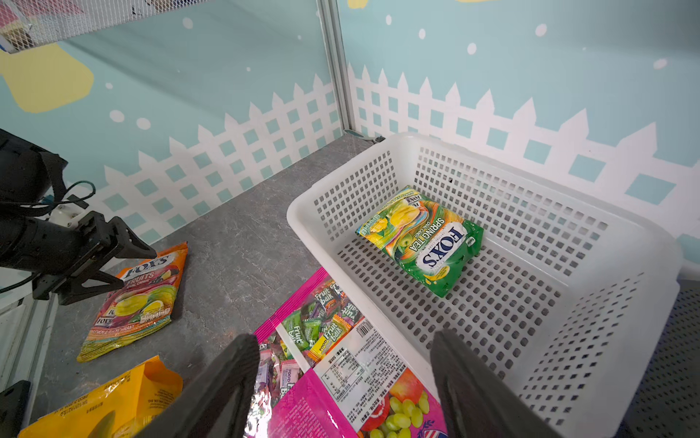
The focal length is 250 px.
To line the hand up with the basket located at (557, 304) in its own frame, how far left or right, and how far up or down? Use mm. Shift 262 mm to the right and 143 mm down.
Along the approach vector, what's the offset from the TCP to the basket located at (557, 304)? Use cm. 16.3 cm forward.
